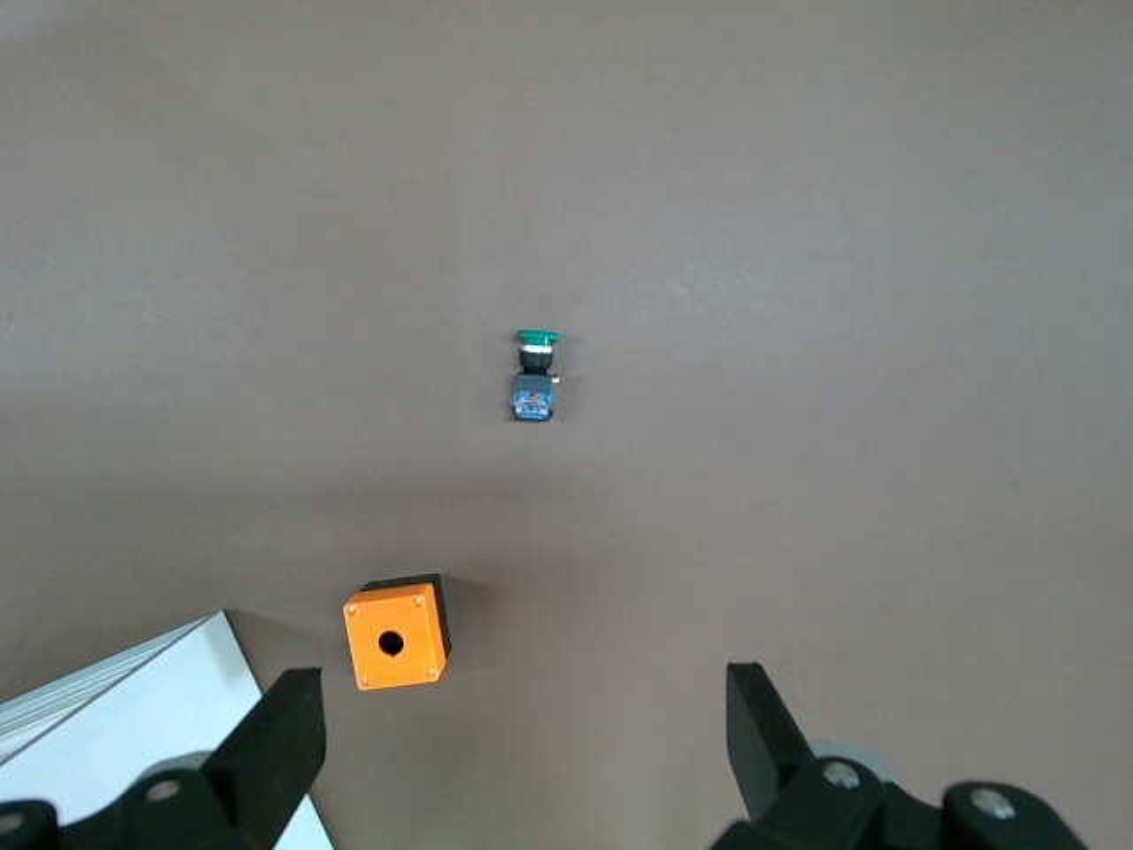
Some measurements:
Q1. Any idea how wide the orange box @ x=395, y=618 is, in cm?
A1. 8.6 centimetres.

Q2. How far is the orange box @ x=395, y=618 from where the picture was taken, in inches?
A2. 23.3 inches.

